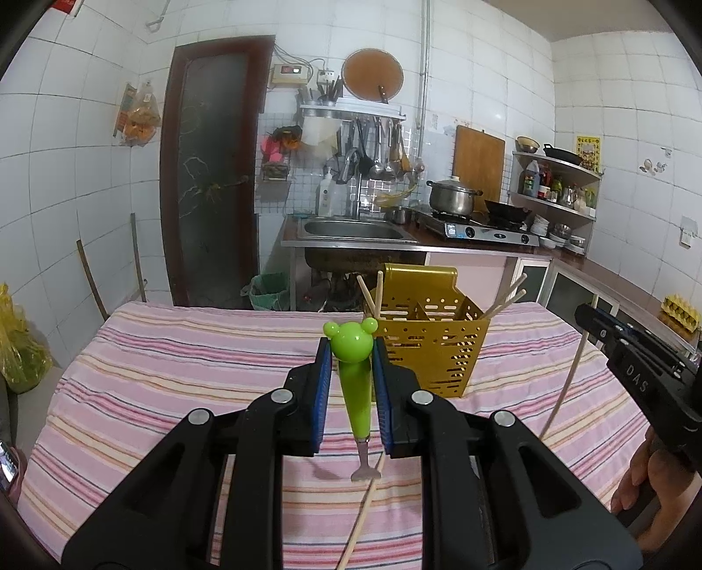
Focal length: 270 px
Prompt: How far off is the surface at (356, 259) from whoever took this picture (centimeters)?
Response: 116 cm

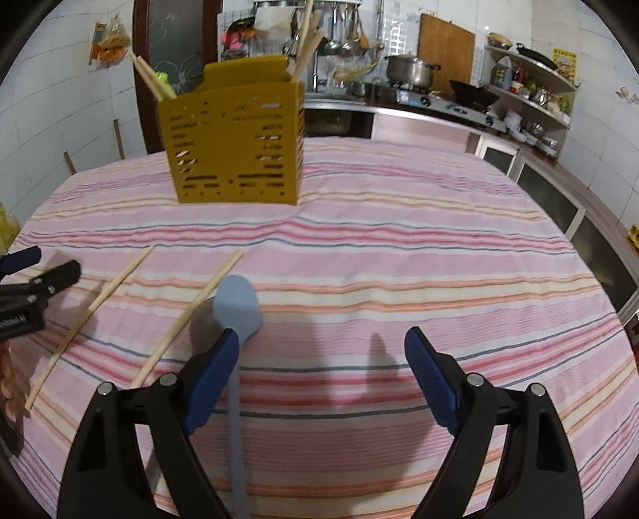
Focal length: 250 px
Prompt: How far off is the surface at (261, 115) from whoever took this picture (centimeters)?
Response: 20 cm

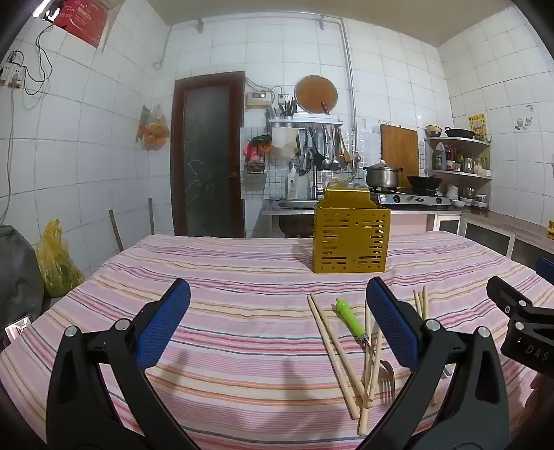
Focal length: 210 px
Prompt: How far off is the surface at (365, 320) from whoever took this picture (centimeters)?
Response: 25 cm

